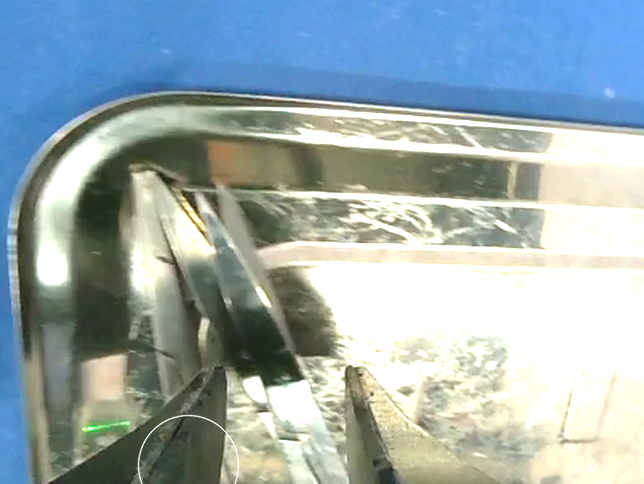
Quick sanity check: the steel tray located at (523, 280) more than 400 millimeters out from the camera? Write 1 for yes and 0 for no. 0
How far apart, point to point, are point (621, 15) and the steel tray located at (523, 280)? roughly 67 millimeters
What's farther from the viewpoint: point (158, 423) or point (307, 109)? Point (307, 109) is deeper.
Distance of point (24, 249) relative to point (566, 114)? About 128 millimeters, straight-line.
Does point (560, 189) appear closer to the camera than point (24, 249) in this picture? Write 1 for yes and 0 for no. 0
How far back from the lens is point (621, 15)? Roughly 146 millimeters from the viewpoint.
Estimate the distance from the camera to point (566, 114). Approximately 152 millimeters.
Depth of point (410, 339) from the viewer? Around 165 millimeters.
